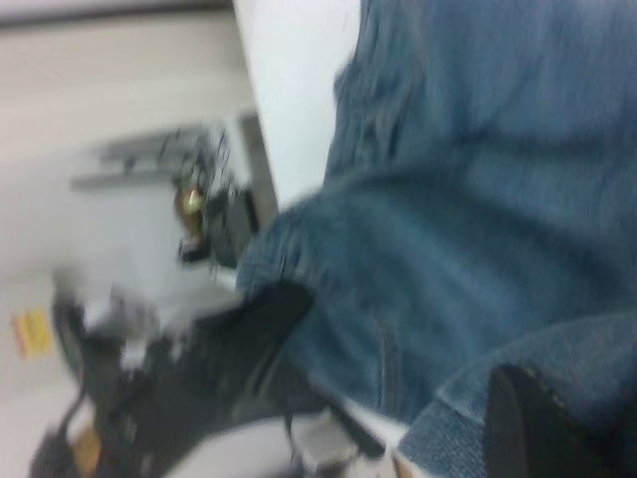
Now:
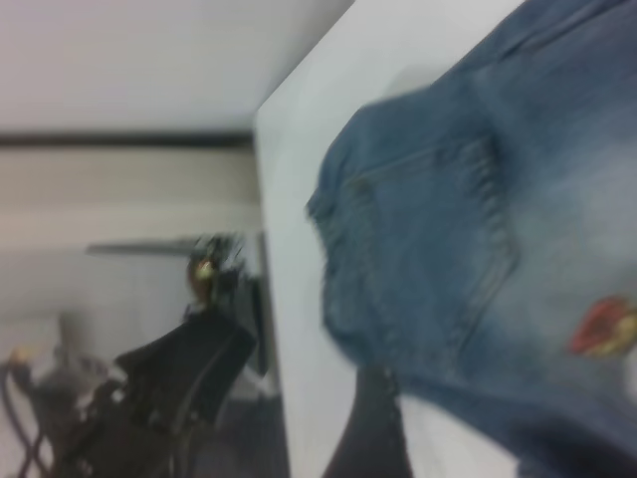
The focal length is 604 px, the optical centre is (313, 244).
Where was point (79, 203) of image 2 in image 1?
[53, 107]
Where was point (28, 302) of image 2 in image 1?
[18, 262]
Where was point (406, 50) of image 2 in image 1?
out of view
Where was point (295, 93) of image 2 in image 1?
out of view
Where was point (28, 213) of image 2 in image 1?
[3, 124]
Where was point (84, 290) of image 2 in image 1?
[72, 242]
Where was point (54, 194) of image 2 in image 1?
[26, 101]
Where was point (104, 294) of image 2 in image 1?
[93, 243]
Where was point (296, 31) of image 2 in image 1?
out of view
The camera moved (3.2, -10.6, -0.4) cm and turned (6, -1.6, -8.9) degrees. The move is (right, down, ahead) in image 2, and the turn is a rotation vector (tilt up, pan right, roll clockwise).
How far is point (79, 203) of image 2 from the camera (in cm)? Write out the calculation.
Same point in image 1: (53, 107)
Lens distortion: small
Without the rotation = (53, 107) rotated by (-6, 1.6, 8.9) degrees = (97, 137)
Disparity in y = 137 - 203 = -66 px
Pixels from centre = 137 - 244 = -107 px
Depth = (focal length * move down - pixels from centre * move ahead) / disparity = (604 * (-10.6) - (-107) * (-0.4)) / (-66) = (-6402.4 - 42.8) / (-66) = -6445.2 / (-66) = 97.7 cm
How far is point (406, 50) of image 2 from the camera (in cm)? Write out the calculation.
Same point in image 1: out of view, so can't triangulate
Depth: about 44.9 cm
